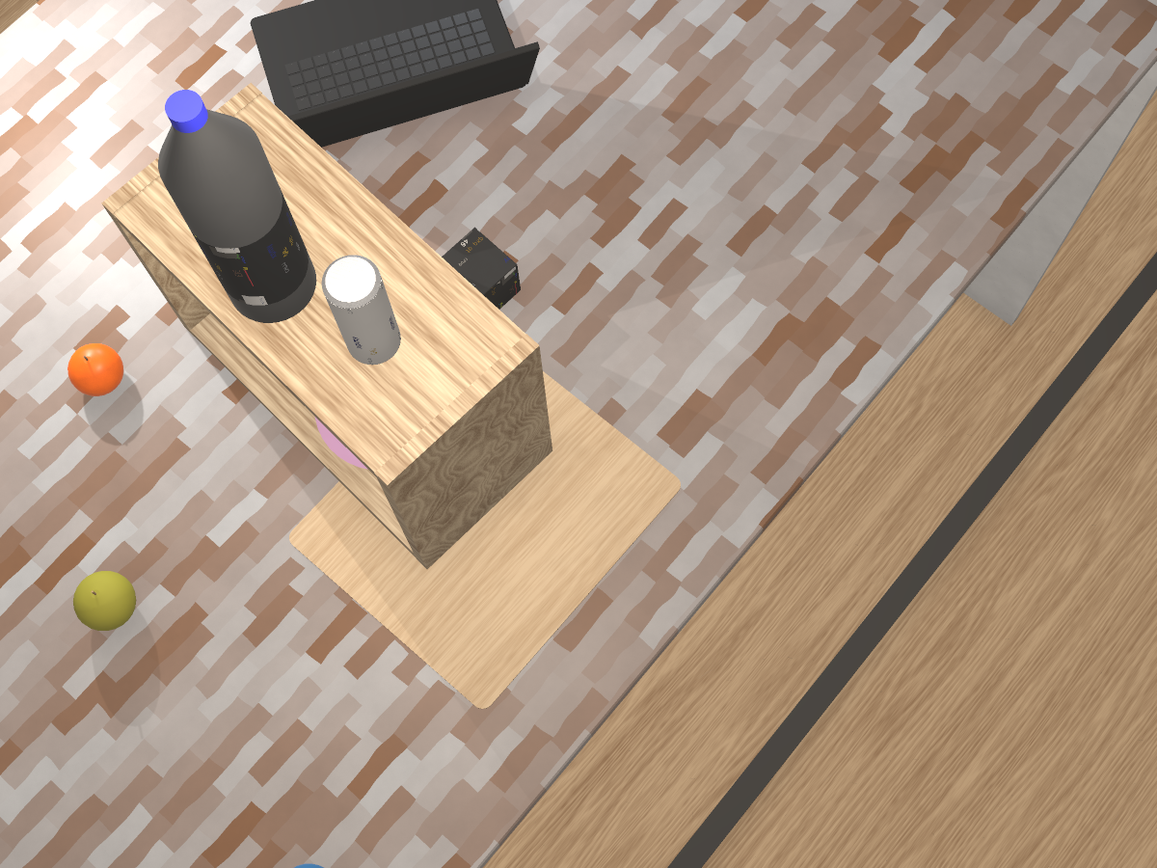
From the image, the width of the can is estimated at 0.05 m.
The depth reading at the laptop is 1.86 m.
